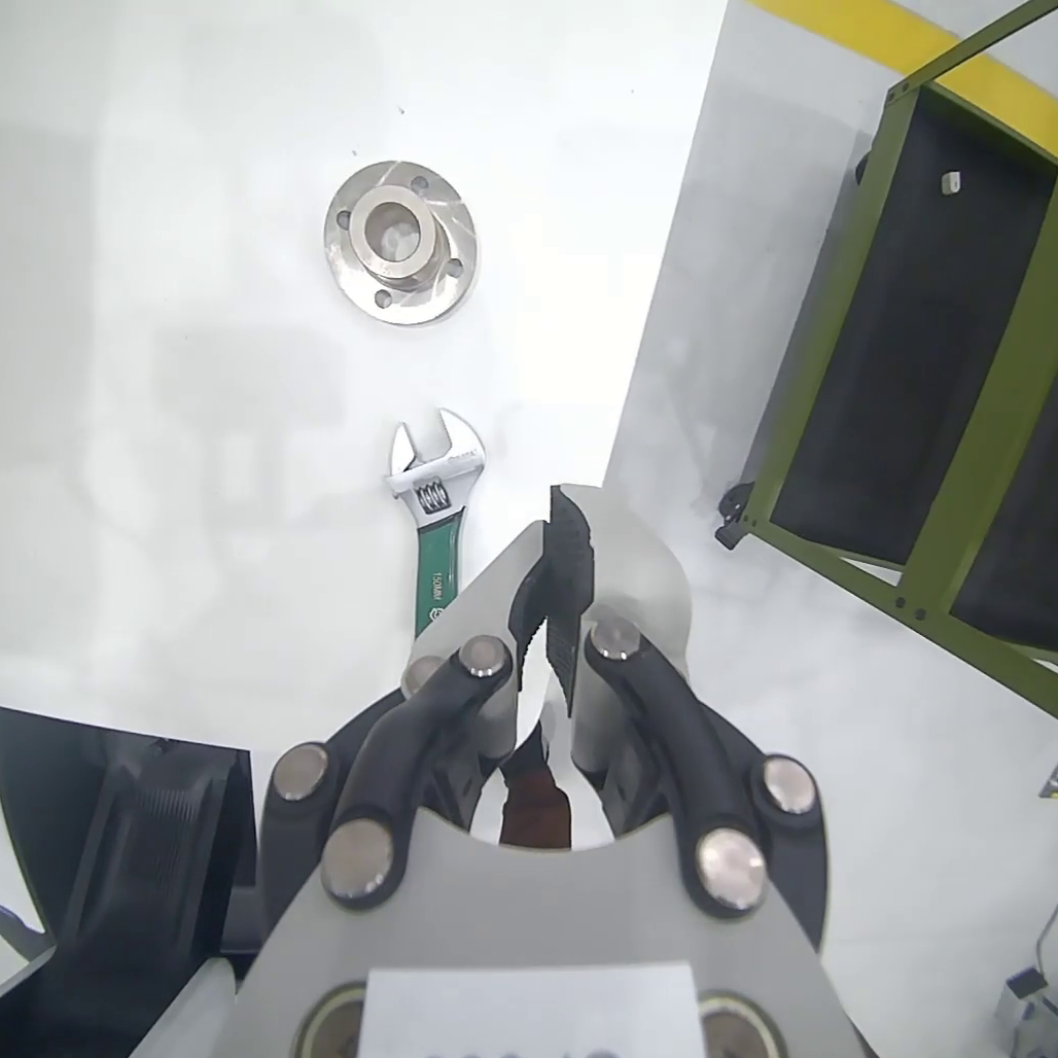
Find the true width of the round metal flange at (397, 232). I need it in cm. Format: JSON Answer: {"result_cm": 5.5}
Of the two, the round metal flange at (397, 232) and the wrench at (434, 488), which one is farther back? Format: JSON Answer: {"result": "wrench"}
